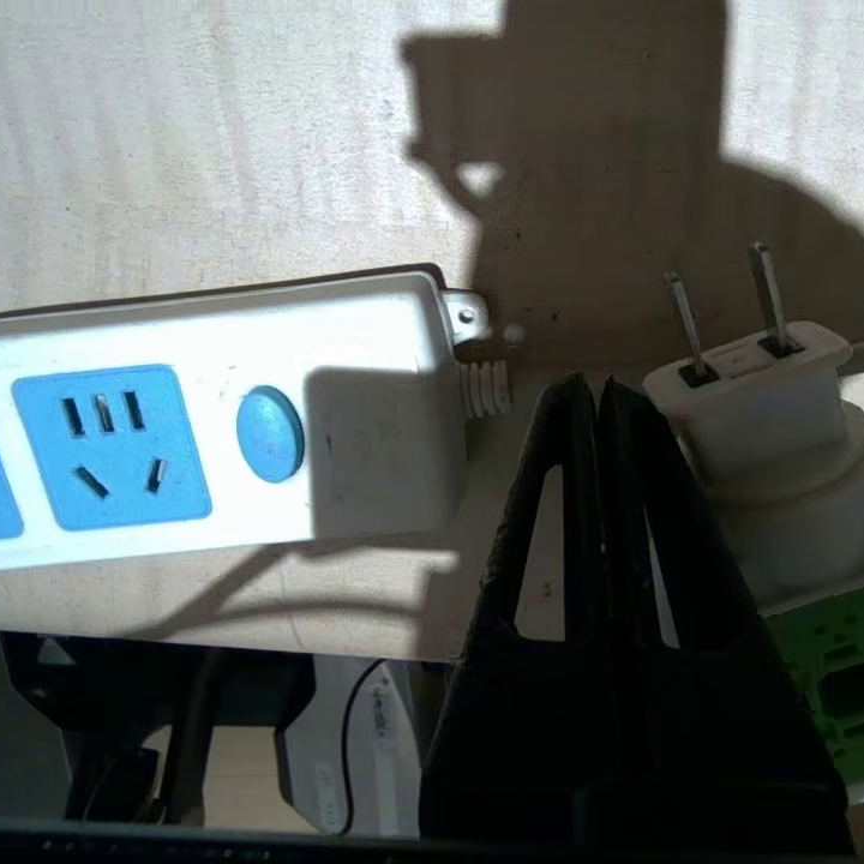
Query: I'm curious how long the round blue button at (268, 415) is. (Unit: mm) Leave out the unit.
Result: 21
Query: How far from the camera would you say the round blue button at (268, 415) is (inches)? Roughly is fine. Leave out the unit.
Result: 6
